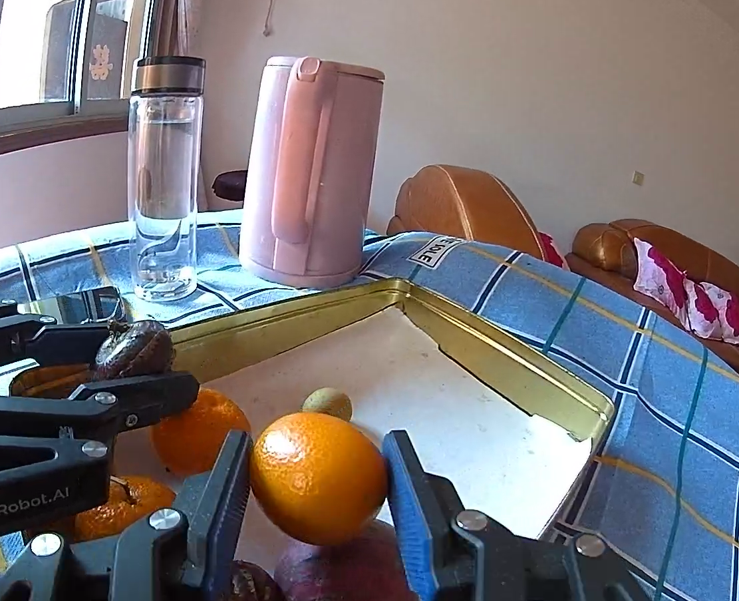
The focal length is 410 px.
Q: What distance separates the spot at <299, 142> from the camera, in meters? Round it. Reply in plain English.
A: The spot at <299, 142> lies at roughly 0.30 m from the camera.
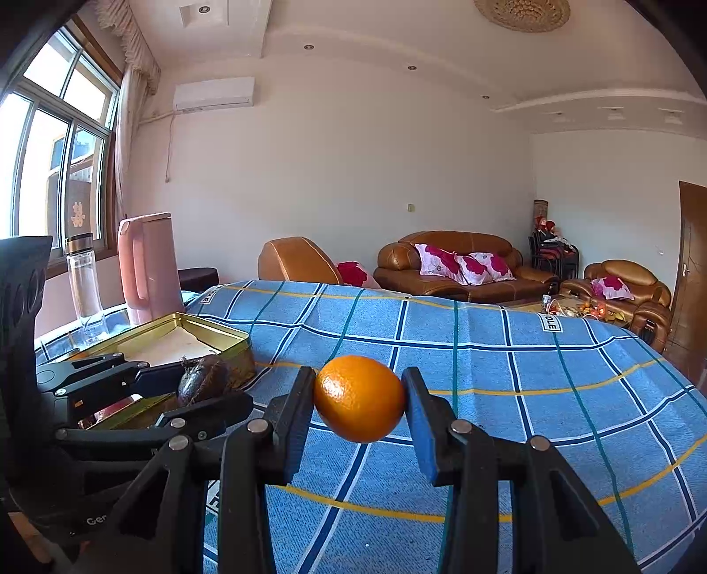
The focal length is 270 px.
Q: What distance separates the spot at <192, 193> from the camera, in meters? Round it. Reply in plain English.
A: The spot at <192, 193> lies at roughly 2.02 m from the camera.
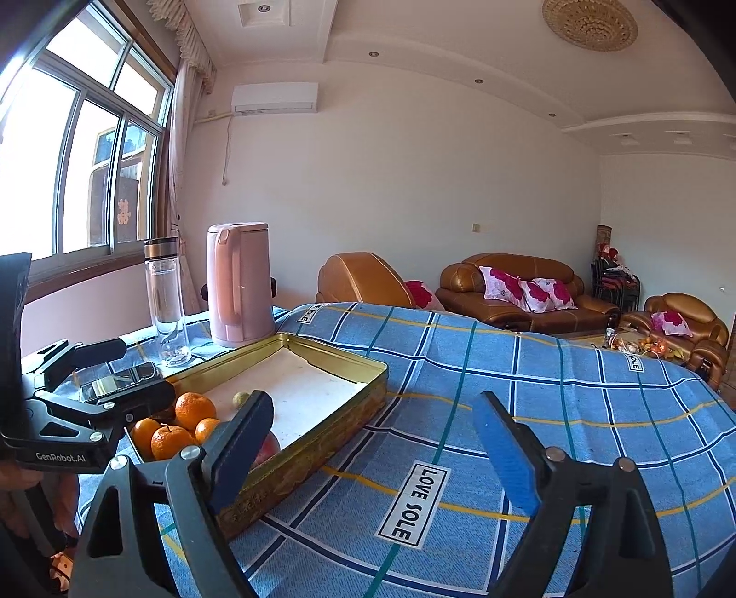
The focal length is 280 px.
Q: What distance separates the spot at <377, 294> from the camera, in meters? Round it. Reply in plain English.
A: The spot at <377, 294> lies at roughly 1.37 m from the camera.
